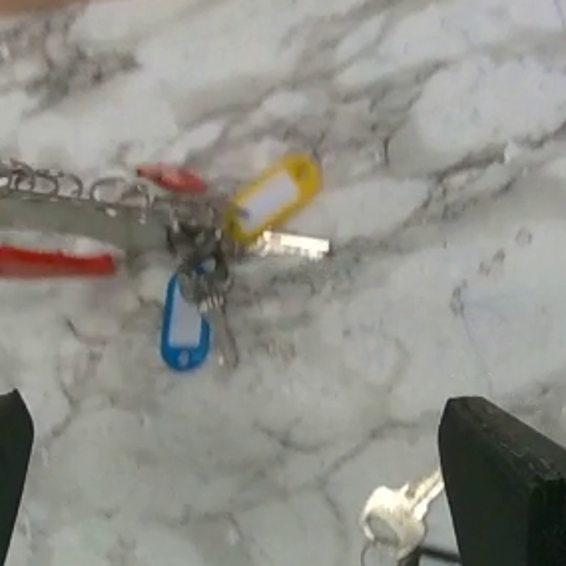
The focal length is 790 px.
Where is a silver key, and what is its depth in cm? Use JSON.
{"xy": [391, 521], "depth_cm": 30.1}
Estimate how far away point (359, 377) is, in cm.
31.8
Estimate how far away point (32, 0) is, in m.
0.419
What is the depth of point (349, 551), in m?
0.304
